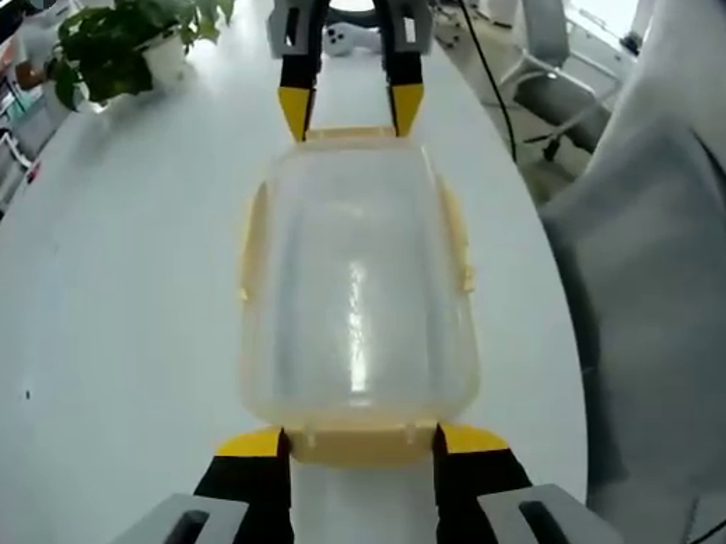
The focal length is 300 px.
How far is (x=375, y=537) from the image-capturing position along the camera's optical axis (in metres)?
0.134

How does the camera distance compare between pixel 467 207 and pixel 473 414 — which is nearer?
pixel 473 414

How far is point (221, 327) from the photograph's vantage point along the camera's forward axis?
0.658 ft

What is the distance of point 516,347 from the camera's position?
7.58 inches

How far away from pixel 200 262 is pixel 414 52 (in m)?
0.228

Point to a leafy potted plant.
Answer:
(126,39)

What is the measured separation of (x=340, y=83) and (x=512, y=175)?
0.261 m

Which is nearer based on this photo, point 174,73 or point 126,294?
point 126,294

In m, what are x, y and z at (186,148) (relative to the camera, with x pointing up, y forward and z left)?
(0.158, 0.302, 0.219)

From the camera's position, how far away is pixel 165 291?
0.703 feet

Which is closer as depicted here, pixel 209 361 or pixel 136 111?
pixel 209 361

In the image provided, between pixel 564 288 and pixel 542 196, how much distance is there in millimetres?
1168

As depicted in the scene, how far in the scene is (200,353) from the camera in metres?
0.191

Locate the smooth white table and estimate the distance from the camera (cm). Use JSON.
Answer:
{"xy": [114, 318], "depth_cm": 20.2}

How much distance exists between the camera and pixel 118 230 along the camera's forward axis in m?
0.249

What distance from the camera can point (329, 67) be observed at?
38.3cm

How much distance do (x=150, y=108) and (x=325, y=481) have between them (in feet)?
2.031

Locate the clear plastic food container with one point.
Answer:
[356, 288]

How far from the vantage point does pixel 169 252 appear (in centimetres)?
23.2

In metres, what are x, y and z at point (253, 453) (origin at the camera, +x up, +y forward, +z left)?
(-0.059, 0.079, 0.036)
